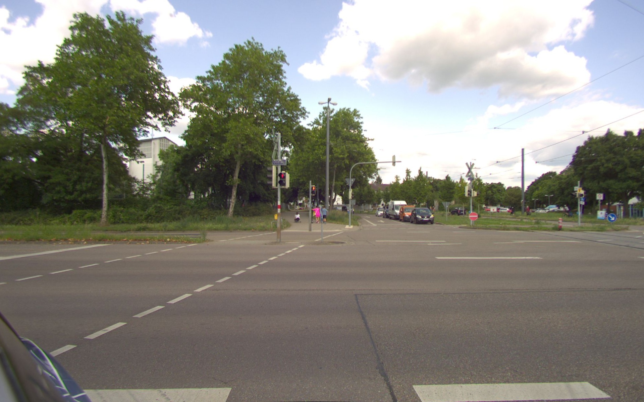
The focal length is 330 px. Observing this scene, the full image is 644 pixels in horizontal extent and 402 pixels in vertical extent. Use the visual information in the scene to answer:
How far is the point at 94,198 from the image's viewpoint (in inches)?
1038

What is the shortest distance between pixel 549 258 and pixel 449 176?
5460 cm

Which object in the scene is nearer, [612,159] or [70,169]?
[70,169]

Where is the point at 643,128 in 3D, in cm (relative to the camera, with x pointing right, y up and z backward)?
(4410, 940, -4521)

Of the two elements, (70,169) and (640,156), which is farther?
(640,156)

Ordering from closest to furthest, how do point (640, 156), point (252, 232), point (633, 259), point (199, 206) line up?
point (633, 259) → point (252, 232) → point (199, 206) → point (640, 156)

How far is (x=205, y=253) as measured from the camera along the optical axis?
1036cm

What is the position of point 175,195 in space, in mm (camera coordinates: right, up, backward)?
(-14749, 450, -34975)

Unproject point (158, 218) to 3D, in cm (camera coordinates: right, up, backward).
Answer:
(-1307, -152, -2753)

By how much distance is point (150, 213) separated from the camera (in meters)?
27.2

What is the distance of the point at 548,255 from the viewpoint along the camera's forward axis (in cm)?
983

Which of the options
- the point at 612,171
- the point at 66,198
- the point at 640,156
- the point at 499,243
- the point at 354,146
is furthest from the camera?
the point at 612,171

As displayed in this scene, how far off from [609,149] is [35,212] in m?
64.9

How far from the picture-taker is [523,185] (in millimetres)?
56754

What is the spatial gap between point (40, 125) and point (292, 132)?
18.4 metres

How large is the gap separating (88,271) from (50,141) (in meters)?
24.6

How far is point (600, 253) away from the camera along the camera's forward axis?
33.0ft

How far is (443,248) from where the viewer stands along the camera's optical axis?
1172cm

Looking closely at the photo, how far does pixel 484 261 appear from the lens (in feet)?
29.2

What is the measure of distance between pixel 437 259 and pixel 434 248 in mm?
2814

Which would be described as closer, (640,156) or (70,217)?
(70,217)

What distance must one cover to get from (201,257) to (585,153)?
56698 millimetres

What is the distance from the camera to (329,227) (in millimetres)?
27549
